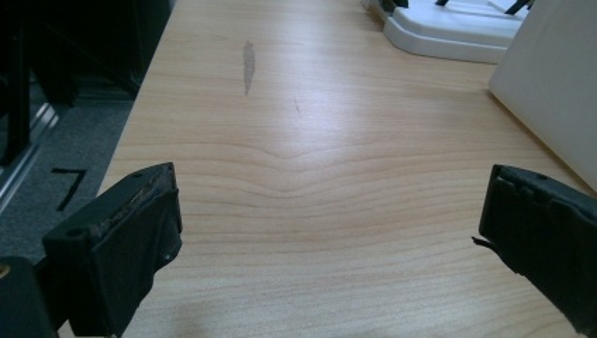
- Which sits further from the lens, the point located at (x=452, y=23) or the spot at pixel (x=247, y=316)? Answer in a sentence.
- Measured from the camera, the farther of the spot at pixel (x=247, y=316) and the point located at (x=452, y=23) is the point located at (x=452, y=23).
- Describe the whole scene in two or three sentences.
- A light wood-grain tabletop fills most of the view, with a grey mark near its far left side and the black jaws of a gripper at the left and right edges. At the upper right are a white base with rounded corners and part of a plain pale object. The floor to the left is dark grey with a black mark on it.
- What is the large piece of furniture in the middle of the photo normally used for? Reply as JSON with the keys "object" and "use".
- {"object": "table", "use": "holding things on a flat surface for work or other tasks"}
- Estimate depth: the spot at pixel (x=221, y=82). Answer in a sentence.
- Seen from the camera, the spot at pixel (x=221, y=82) lies at a depth of 22.4 cm.
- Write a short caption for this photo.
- Open black gripper over a wood-grain tabletop
